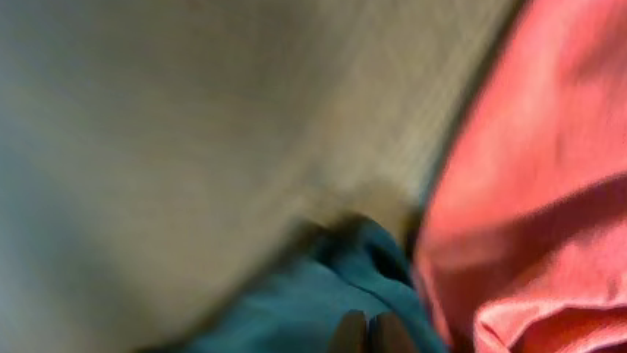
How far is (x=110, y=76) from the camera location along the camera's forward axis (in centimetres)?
19.1

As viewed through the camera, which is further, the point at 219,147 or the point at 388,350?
the point at 219,147

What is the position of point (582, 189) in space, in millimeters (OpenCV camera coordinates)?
(81, 4, 136)

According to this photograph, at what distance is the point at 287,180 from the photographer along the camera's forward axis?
0.189 meters

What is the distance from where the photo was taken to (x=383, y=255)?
0.622 ft

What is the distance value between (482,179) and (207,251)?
15.0 centimetres

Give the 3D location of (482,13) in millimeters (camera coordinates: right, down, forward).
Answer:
(44, -42, 117)

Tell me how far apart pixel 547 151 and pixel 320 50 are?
0.075 metres

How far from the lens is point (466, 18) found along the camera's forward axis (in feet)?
0.393

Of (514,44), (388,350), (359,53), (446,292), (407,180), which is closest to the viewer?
(388,350)

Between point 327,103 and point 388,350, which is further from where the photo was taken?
point 327,103

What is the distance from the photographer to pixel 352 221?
189mm

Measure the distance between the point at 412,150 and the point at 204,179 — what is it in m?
0.096

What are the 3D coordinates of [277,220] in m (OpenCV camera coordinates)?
(-0.015, 0.019, 0.207)

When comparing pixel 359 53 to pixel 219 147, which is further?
pixel 219 147

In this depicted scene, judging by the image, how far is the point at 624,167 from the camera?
0.125 meters

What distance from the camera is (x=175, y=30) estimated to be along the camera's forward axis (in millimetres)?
163

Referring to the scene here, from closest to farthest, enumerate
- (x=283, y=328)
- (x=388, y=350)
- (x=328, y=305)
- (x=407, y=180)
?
(x=388, y=350)
(x=407, y=180)
(x=328, y=305)
(x=283, y=328)

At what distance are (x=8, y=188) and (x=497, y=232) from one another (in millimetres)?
267

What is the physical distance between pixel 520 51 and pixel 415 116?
0.124ft

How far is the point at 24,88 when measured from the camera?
8.59 inches

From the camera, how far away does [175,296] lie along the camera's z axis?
0.294m

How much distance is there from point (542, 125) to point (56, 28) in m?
0.175
